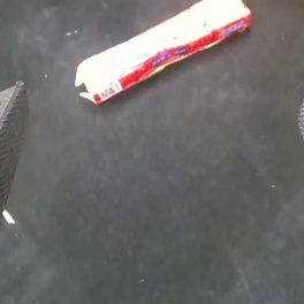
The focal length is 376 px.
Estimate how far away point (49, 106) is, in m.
0.29
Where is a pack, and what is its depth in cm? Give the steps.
Position in the image: (163, 45)
Edges: (153, 27), (171, 63)
Apparent span = sqrt((171 - 153)**2 + (63 - 27)**2) = 40 px
Physical span ~ 2.9 cm
Depth = focal length * physical span / apparent span = 376 * 2.9 / 40 = 27.3 cm
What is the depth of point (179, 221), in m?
0.24
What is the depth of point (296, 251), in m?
0.22
